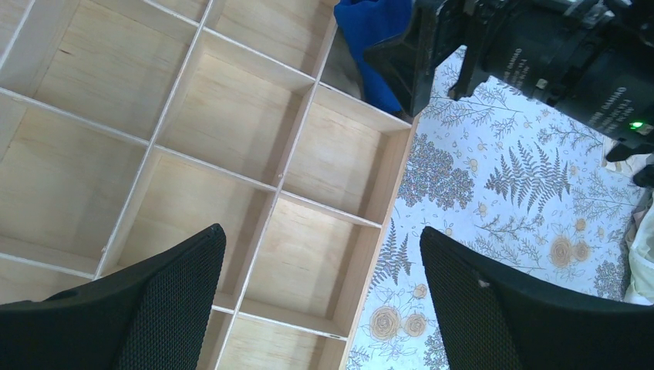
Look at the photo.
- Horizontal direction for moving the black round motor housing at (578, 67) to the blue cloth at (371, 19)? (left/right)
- left
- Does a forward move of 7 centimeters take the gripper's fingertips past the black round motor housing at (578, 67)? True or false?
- false
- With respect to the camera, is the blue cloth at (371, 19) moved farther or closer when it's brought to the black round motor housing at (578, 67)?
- closer
